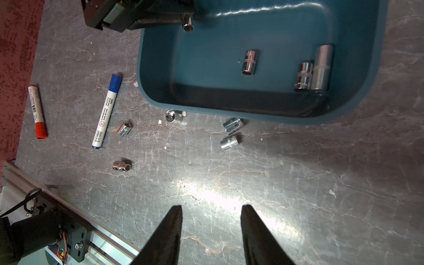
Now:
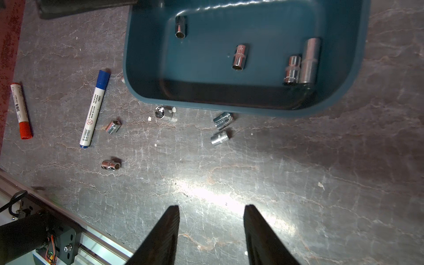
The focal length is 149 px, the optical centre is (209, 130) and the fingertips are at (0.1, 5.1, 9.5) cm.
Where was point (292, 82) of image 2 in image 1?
[303, 88]
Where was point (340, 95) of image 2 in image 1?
[354, 102]
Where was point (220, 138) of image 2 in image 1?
[230, 142]
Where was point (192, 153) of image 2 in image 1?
[201, 156]
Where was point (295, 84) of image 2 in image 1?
[307, 91]
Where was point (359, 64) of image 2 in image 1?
[376, 71]
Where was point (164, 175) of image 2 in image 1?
[173, 177]
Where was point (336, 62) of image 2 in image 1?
[350, 70]
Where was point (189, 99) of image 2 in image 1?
[199, 104]
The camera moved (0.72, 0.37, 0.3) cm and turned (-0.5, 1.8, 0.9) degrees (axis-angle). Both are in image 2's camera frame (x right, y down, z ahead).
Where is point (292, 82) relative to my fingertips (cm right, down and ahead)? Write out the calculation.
In image 1: (303, 88)
Lens distortion: small
Corrected for the turn = (303, 88) rotated by (0.5, -1.8, -0.9) degrees = (296, 86)
Disparity in x = 296 - 292 = 4 px, too small to triangulate
Depth by eye ≈ 17.4 cm
Right of the camera ≈ 9.7 cm
Down from the camera ≈ -5.2 cm
From the fingertips = (right, down, depth) - fingertips = (9.7, -5.2, 17.4) - (0.1, 5.1, 9.5) = (9.6, -10.3, 7.9) cm
Between the fingers? no
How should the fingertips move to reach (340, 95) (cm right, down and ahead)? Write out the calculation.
In image 1: (354, 102)
Lens distortion: small
Corrected for the turn = (354, 102) rotated by (0.5, -1.8, -0.9) degrees = (345, 99)
Disparity in x = 345 - 340 = 5 px, too small to triangulate
Depth by eye ≈ 11.8 cm
Right of the camera ≈ 10.5 cm
Down from the camera ≈ -2.6 cm
From the fingertips = (right, down, depth) - fingertips = (10.5, -2.6, 11.8) - (0.1, 5.1, 9.5) = (10.4, -7.7, 2.3) cm
Between the fingers? no
